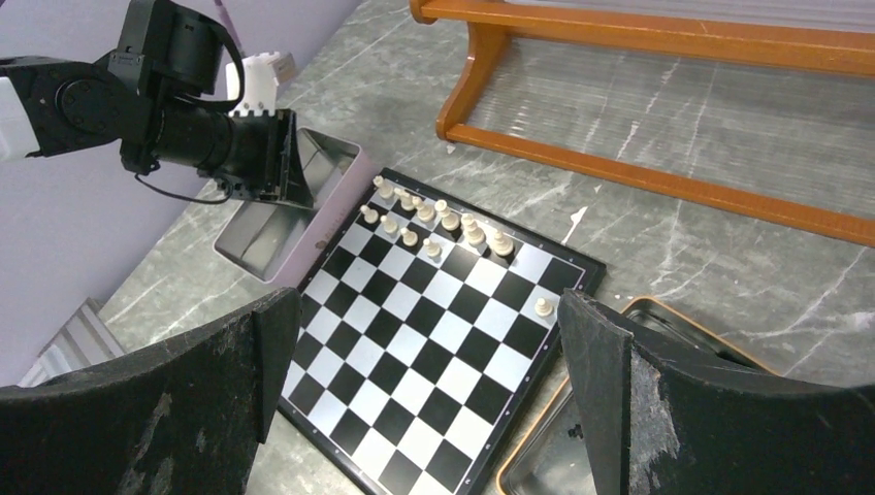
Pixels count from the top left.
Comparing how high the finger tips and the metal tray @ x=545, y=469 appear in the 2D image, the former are higher.
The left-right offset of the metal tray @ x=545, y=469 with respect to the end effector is 9 cm to the right.
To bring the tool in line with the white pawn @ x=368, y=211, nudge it left.
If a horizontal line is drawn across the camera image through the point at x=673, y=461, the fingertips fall above it.
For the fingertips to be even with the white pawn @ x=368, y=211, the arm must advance 27 cm.
